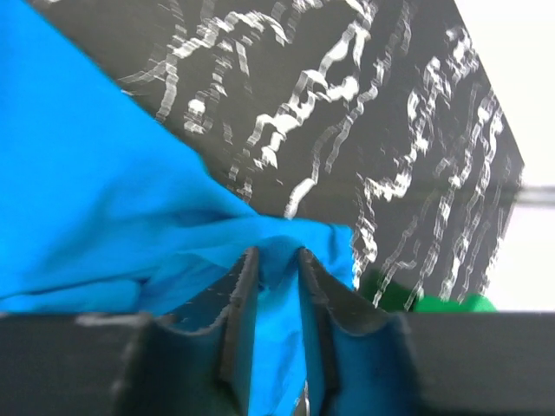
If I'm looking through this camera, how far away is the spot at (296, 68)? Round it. Around 24 centimetres
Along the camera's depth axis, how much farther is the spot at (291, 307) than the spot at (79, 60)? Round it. Around 7 centimetres
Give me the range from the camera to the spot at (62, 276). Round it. Around 15 centimetres
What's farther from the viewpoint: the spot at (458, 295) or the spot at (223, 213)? The spot at (458, 295)
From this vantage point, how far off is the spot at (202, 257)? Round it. Around 18 centimetres
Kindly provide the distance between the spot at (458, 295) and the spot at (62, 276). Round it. Around 41 centimetres
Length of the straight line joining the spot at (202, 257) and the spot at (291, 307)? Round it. Around 7 centimetres
